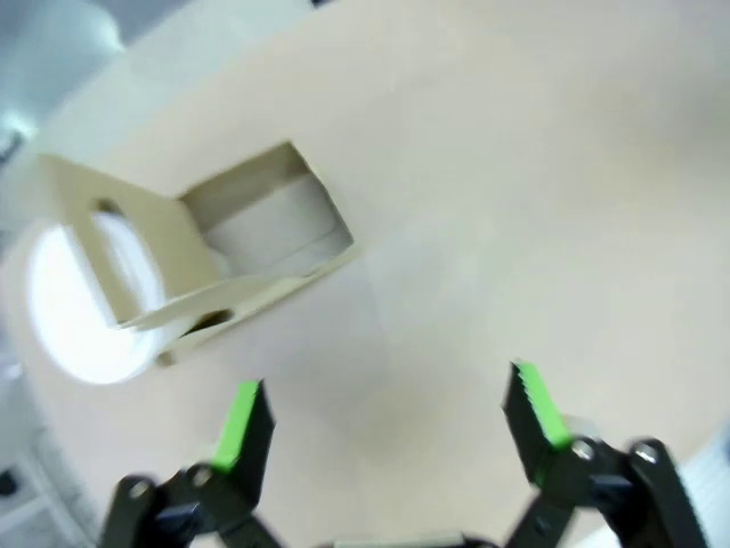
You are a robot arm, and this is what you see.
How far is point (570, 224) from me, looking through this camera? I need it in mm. 340
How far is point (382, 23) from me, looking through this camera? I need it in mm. 356
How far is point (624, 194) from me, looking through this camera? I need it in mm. 337
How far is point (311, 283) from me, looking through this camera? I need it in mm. 354
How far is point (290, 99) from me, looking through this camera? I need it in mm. 360
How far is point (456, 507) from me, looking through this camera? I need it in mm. 341
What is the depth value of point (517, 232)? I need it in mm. 344
